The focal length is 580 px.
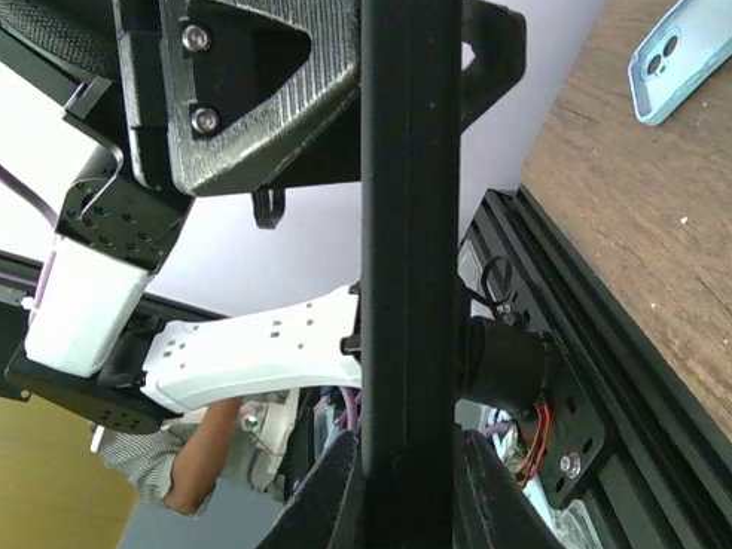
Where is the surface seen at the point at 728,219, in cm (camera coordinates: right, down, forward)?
(20.0, -3.0, 30.7)

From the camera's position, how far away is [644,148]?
40.2cm

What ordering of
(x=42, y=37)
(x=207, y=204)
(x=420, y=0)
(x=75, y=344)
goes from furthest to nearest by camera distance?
(x=207, y=204)
(x=75, y=344)
(x=42, y=37)
(x=420, y=0)

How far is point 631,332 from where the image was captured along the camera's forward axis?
363 millimetres

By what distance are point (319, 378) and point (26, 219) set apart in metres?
0.48

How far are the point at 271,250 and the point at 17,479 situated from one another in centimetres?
226.3

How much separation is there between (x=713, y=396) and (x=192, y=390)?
1.150ft

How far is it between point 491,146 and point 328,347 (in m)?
0.37

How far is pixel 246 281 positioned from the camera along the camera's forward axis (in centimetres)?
75.3

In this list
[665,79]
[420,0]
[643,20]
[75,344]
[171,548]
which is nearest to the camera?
[420,0]

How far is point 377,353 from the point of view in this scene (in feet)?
0.23

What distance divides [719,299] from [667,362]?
0.05m

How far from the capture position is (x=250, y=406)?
1360mm

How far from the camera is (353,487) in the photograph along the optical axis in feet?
0.24

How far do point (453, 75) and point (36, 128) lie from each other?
693mm

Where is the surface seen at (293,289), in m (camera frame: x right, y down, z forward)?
(-0.092, 0.019, 0.758)

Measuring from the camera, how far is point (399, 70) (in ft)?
0.21

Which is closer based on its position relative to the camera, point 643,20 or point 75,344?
point 75,344

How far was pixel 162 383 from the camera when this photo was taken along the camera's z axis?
454mm

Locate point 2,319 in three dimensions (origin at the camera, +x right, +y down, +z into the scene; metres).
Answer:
(-0.516, 0.063, 0.851)

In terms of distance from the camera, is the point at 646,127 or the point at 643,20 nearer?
the point at 646,127

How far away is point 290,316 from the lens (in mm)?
428

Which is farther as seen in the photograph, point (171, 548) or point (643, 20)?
point (171, 548)
